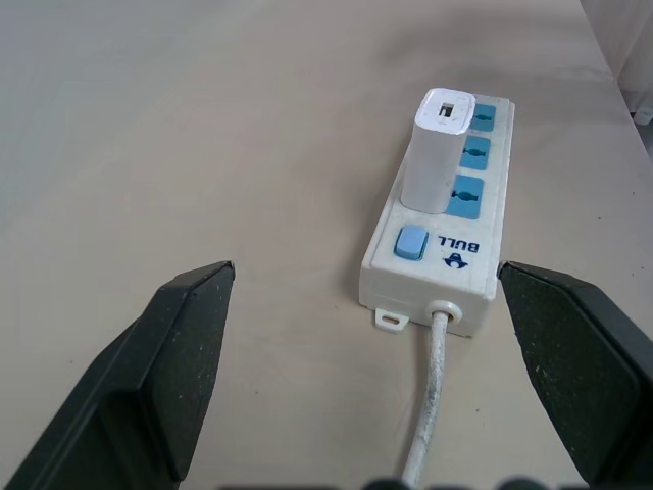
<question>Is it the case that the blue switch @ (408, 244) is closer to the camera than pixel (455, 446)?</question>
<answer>No.</answer>
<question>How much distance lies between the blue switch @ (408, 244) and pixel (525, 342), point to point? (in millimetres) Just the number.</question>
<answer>86</answer>
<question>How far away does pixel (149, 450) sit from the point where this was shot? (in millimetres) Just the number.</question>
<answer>64</answer>
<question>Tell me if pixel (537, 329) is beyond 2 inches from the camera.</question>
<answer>Yes.</answer>
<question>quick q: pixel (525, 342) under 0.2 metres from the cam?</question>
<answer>Yes.</answer>
